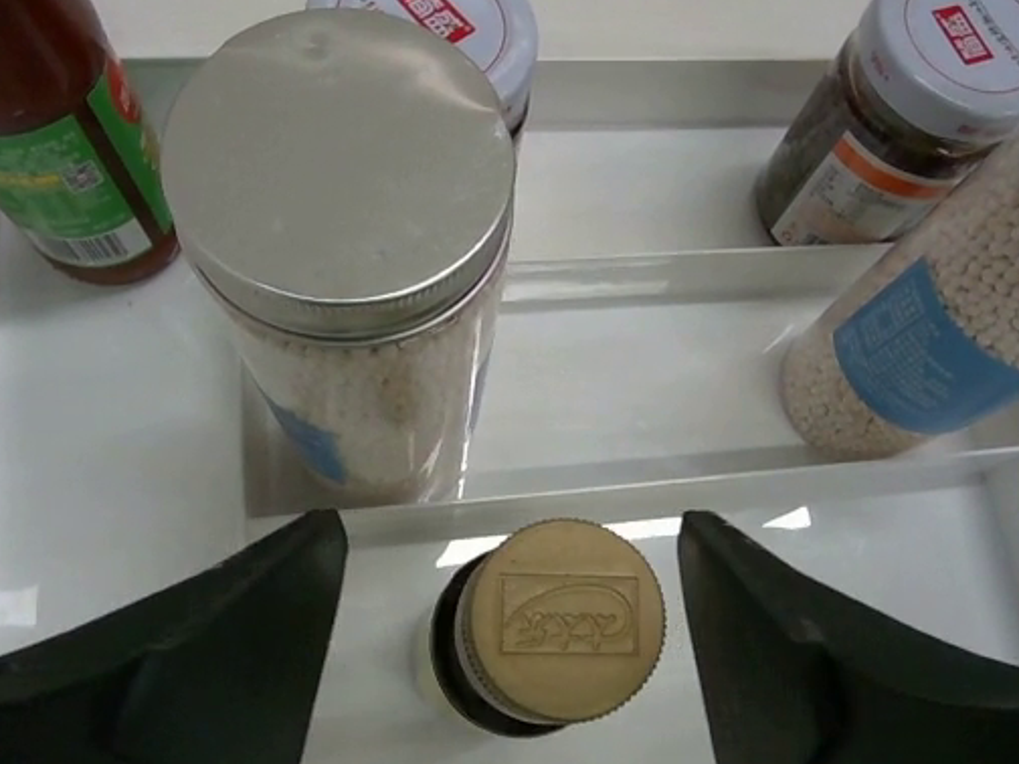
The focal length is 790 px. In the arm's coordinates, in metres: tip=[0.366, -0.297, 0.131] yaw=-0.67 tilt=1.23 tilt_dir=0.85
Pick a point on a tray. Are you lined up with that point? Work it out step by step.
Tray: at (91, 451)
Going straight down, the gripper lands at: (465, 612)
Gap right in the picture ≈ -0.125 m
Gap up in the picture ≈ 0.050 m
Picture right, in the arm's axes = (cos(yaw), sin(yaw)) = (cos(-0.67), sin(-0.67)) = (0.784, -0.621)
Picture up, in the arm's axes = (-sin(yaw), cos(yaw)) = (0.621, 0.784)
Move = gap right × picture right + gap up × picture up = -0.125 × (0.784, -0.621) + 0.050 × (0.621, 0.784) = (-0.067, 0.117) m
Goal = tip + move = (0.366, -0.297) + (-0.067, 0.117) = (0.299, -0.180) m
Distance to move = √((-0.067)² + 0.117²) = 0.135 m
Lined up (within 0.02 m)? 0.135 ≥ 0.02, so no
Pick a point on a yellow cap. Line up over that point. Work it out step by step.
Yellow cap: at (563, 607)
Going straight down, the gripper lands at: (465, 612)
Gap right in the picture ≈ 0.003 m
Gap up in the picture ≈ -0.020 m
Picture right, in the arm's axes = (cos(yaw), sin(yaw)) = (cos(-0.67), sin(-0.67)) = (0.784, -0.621)
Picture up, in the arm's axes = (-sin(yaw), cos(yaw)) = (0.621, 0.784)
Move = gap right × picture right + gap up × picture up = 0.003 × (0.784, -0.621) + (-0.020) × (0.621, 0.784) = (-0.010, -0.018) m
Goal = tip + move = (0.366, -0.297) + (-0.010, -0.018) = (0.356, -0.315) m
Distance to move = √((-0.010)² + (-0.018)²) = 0.021 m
Already lined up (within 0.02 m)? 0.021 ≥ 0.02, so no
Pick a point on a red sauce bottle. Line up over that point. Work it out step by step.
Red sauce bottle: at (11, 71)
Going straight down, the gripper lands at: (465, 612)
Gap right in the picture ≈ -0.120 m
Gap up in the picture ≈ 0.111 m
Picture right, in the arm's axes = (cos(yaw), sin(yaw)) = (cos(-0.67), sin(-0.67)) = (0.784, -0.621)
Picture up, in the arm's axes = (-sin(yaw), cos(yaw)) = (0.621, 0.784)
Move = gap right × picture right + gap up × picture up = -0.120 × (0.784, -0.621) + 0.111 × (0.621, 0.784) = (-0.025, 0.162) m
Goal = tip + move = (0.366, -0.297) + (-0.025, 0.162) = (0.341, -0.135) m
Distance to move = √((-0.025)² + 0.162²) = 0.164 m
Already lined up (within 0.02 m)? 0.164 ≥ 0.02, so no
